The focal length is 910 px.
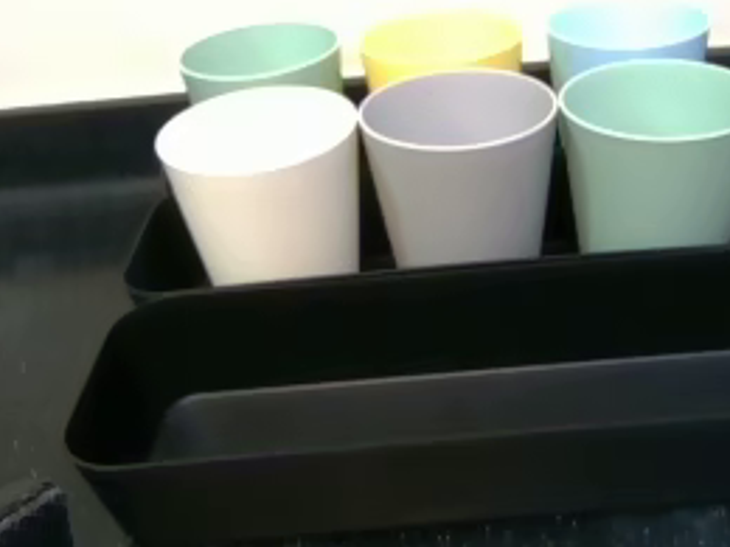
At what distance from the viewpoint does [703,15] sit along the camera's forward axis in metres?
0.442

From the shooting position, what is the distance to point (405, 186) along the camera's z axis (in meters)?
0.363

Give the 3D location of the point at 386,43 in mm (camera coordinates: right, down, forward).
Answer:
(12, -116, 459)

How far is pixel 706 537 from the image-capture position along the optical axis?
0.924 ft

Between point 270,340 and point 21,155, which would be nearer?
point 270,340

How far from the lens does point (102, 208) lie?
0.547 m

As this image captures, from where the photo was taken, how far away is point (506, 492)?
28.9cm

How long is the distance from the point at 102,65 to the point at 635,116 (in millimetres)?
318

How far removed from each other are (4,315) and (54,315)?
0.084 feet

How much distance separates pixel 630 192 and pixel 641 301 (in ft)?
0.144

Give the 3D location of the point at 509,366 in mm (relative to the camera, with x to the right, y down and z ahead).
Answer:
(60, 38, 365)

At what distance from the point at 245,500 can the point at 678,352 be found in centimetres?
18.0

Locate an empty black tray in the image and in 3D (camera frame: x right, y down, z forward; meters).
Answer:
[492, 405], at (0.050, 0.051, 0.349)

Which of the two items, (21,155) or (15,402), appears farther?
(21,155)

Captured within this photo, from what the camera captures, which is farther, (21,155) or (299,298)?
(21,155)

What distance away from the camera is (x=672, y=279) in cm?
34.0

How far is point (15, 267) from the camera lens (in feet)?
1.631

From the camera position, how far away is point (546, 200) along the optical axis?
0.380 metres
